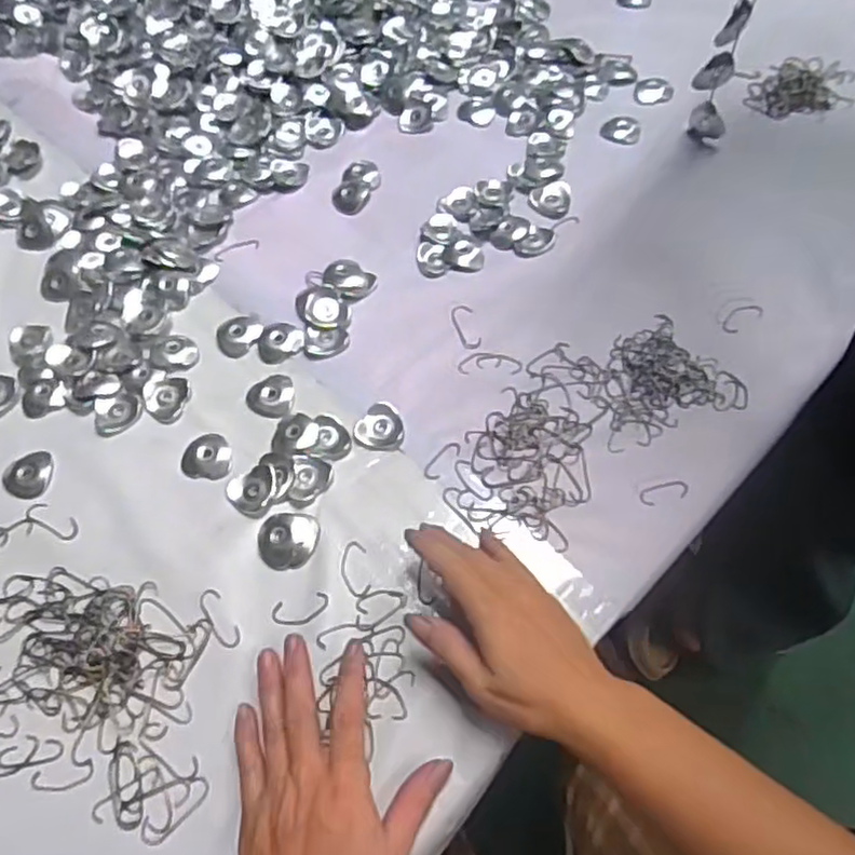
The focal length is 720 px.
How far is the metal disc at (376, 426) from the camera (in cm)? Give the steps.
Edge pixels: (353, 429), (404, 428)
Real span ≈ 3.8 cm
Span in the image = √((404 − 353)² + (429 − 428)²) = 51 px
Depth = focal length × real span ÷ span in the image = 720 × 3.8 ÷ 51 = 53.6 cm
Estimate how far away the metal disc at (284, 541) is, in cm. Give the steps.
Edge pixels: (257, 539), (319, 539)
Real span ≈ 4.2 cm
Span in the image = 319 − 257 = 62 px
Depth = focal length × real span ÷ span in the image = 720 × 4.2 ÷ 62 = 48.8 cm
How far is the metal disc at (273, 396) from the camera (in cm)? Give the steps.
Edge pixels: (246, 396), (294, 396)
Real span ≈ 3.7 cm
Span in the image = 294 − 246 = 48 px
Depth = focal length × real span ÷ span in the image = 720 × 3.7 ÷ 48 = 55.5 cm
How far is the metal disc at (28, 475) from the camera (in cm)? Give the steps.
Edge pixels: (3, 475), (52, 475)
Real span ≈ 3.6 cm
Span in the image = 52 − 3 = 49 px
Depth = focal length × real span ÷ span in the image = 720 × 3.6 ÷ 49 = 52.9 cm
